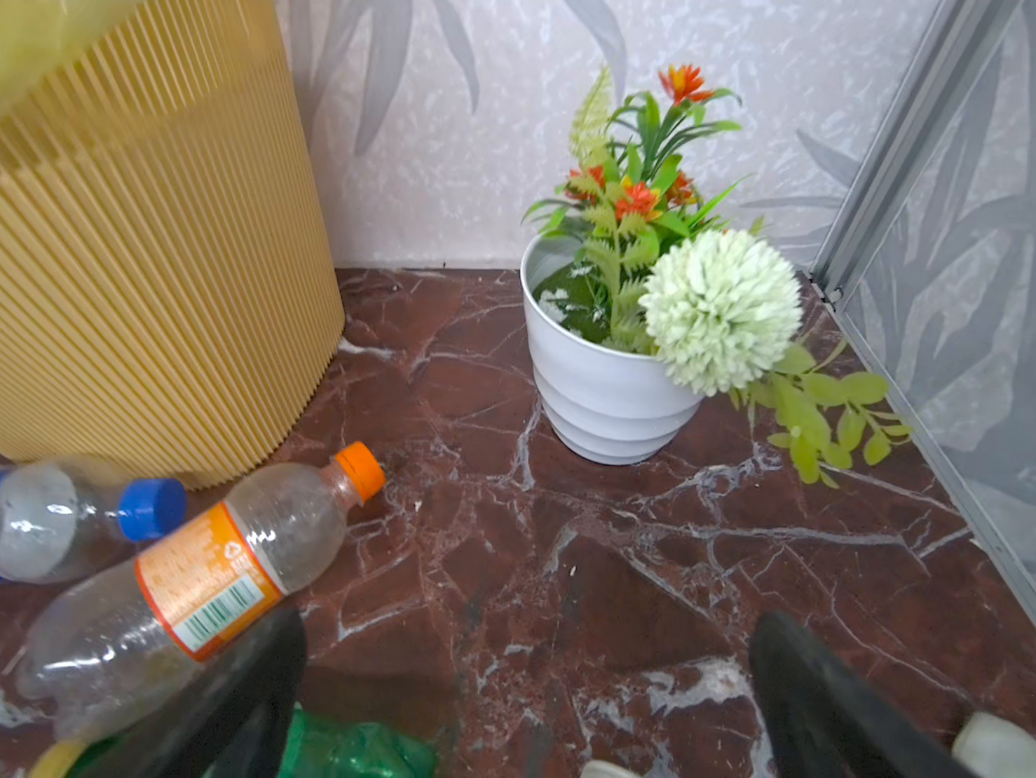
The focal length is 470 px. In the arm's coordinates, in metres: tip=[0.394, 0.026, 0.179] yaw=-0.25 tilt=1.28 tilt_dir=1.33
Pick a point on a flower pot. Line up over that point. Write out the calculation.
Flower pot: pixel (616, 407)
Where the gripper would land: (527, 775)
Error right in the picture: about 0.051 m
Error up in the picture: about 0.134 m
Picture right, in the arm's axes = (cos(yaw), sin(yaw)) = (cos(-0.25), sin(-0.25)) = (0.969, -0.247)
Picture up, in the arm's axes = (-sin(yaw), cos(yaw)) = (0.247, 0.969)
Move = error right * picture right + error up * picture up = 0.051 * (0.969, -0.247) + 0.134 * (0.247, 0.969) = (0.083, 0.117) m
Goal = tip + move = (0.394, 0.026) + (0.083, 0.117) = (0.477, 0.143) m
Distance to move = sqrt(0.083^2 + 0.117^2) = 0.143 m
Lined up before the move (within 0.02 m)? 0.143 >= 0.02, so no
